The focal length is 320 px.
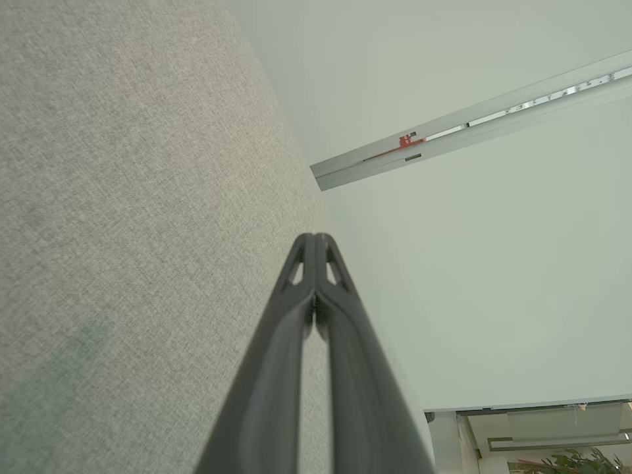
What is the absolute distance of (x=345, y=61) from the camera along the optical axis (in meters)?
0.631

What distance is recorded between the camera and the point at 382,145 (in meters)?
0.711

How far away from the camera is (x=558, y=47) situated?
554 mm

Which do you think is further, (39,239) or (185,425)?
(185,425)

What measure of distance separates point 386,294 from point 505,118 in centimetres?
53.2

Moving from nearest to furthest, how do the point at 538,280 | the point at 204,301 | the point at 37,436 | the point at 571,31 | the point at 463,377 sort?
the point at 37,436 → the point at 204,301 → the point at 571,31 → the point at 538,280 → the point at 463,377

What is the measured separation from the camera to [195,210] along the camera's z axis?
0.678ft

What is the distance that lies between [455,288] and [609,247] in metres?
0.347

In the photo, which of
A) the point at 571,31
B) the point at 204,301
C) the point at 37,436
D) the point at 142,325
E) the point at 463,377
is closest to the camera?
the point at 37,436

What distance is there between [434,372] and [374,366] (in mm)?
1187

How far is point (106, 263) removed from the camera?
14.7cm

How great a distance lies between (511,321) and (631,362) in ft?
1.102

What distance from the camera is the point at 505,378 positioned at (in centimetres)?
104.3

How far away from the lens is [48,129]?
0.135 m

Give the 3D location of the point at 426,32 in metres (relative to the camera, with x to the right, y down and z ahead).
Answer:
(0.204, -0.378, 0.579)

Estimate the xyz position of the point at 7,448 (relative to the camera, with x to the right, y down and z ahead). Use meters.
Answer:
(-0.108, 0.075, 0.104)

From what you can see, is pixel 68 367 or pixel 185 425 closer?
pixel 68 367

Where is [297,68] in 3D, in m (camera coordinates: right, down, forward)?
(-0.038, -0.353, 0.653)

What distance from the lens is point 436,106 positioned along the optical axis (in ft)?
2.126

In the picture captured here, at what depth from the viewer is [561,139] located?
631 mm

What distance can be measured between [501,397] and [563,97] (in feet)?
3.147

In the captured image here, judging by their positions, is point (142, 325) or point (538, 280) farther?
point (538, 280)

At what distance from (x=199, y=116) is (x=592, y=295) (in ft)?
3.269
